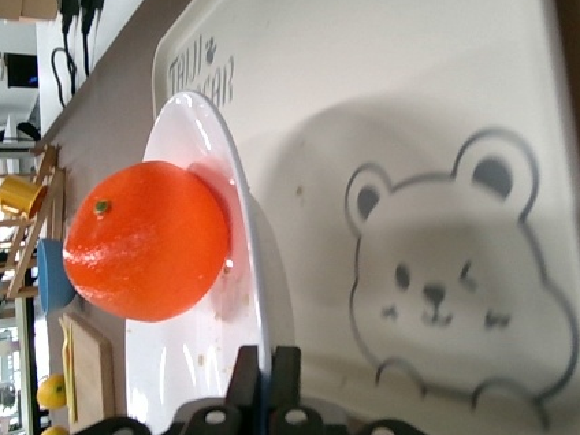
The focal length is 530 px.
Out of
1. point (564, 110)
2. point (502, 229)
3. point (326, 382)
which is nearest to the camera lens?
point (564, 110)

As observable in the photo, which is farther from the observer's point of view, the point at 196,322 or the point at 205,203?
the point at 196,322

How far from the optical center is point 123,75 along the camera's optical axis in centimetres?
52.9

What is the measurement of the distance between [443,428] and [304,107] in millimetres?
156

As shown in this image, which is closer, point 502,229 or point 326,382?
point 502,229

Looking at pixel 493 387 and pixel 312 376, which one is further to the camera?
pixel 312 376

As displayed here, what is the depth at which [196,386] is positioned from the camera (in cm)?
26.7

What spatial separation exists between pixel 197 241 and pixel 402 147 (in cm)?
9.1

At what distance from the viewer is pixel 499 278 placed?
6.85 inches

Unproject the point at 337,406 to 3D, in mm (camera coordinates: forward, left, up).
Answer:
(164, -14, -57)

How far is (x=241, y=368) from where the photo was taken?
147mm

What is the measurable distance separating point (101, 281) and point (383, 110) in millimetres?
132

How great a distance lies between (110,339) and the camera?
70.8 centimetres

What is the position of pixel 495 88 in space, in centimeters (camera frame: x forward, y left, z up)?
(16.7, -6.7, 4.2)

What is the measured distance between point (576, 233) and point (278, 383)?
0.309ft

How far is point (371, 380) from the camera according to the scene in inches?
9.31

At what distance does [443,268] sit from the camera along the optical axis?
19.4 cm

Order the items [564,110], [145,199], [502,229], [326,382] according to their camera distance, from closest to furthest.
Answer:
[564,110] < [502,229] < [145,199] < [326,382]

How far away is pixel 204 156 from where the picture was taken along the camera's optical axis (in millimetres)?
229

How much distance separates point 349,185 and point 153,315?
0.331 feet

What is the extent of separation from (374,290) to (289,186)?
78mm

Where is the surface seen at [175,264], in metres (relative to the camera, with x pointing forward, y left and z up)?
(0.214, 0.045, -0.019)

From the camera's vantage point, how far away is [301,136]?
266 mm
